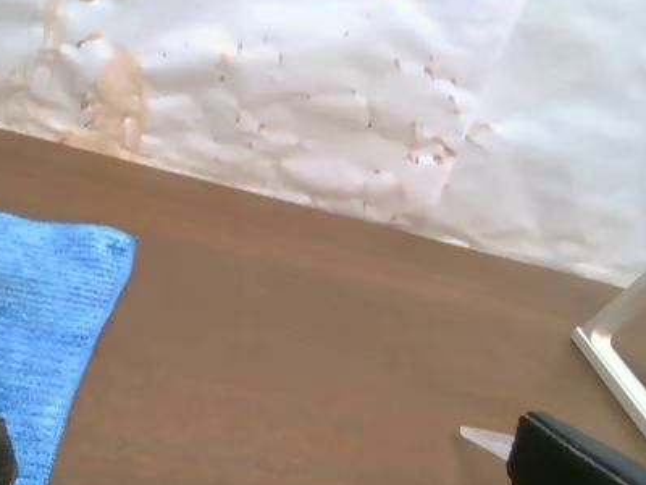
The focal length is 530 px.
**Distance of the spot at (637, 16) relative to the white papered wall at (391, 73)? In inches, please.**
About 10.3in.

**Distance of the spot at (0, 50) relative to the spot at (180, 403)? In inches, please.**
About 17.9in.

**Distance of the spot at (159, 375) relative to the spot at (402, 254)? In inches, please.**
About 14.0in.

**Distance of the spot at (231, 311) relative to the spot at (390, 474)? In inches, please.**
About 6.6in.

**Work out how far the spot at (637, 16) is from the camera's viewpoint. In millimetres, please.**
About 610mm.

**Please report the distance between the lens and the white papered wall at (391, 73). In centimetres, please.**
About 59.4cm.

